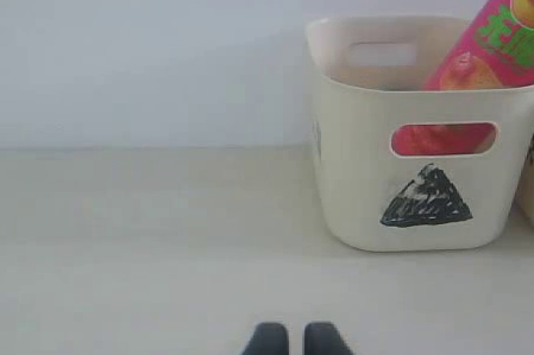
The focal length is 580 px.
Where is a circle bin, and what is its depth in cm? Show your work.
Position in the image: (362, 106)
Edge pixels: (315, 136), (532, 129)
Size in the image = sqrt((532 - 315)^2 + (136 - 129)^2) = 217 px
Real size: about 16.7 cm
Depth = focal length * real size / size in the image = 580 * 16.7 / 217 = 44.6 cm
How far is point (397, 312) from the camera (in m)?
0.425
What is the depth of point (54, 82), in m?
0.629
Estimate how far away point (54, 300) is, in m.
0.434
